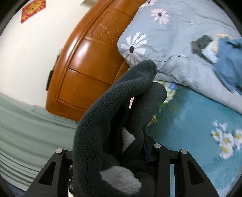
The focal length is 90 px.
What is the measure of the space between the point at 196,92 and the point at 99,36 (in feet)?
2.396

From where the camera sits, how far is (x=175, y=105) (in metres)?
0.426

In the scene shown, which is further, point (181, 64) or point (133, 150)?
point (181, 64)

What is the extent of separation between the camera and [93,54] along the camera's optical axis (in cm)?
60.7

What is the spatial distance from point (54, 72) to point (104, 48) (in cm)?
42.8

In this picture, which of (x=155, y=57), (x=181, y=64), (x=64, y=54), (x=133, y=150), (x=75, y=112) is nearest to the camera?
(x=133, y=150)

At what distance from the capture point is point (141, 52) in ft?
1.482

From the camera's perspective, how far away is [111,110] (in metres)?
0.069

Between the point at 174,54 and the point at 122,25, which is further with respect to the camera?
the point at 122,25

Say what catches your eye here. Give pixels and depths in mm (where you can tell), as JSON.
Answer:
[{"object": "wooden headboard", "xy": [84, 68], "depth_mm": 620}, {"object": "light blue daisy duvet", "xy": [174, 45], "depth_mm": 374}, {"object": "teal floral bedsheet", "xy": [189, 121], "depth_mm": 337}, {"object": "blue garment", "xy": [229, 63]}, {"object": "fleece garment", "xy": [106, 121], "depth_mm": 67}]

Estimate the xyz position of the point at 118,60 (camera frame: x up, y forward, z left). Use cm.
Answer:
(34.6, 70.0, 2.4)

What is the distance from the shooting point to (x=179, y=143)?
34.2 centimetres

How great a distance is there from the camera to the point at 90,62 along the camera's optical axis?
0.622m

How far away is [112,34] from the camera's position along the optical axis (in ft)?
1.924

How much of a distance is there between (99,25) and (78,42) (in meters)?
0.217

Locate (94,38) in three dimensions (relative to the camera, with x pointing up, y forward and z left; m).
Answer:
(0.485, 0.558, 0.199)

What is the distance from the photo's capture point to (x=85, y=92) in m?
0.694

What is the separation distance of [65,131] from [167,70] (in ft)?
3.329
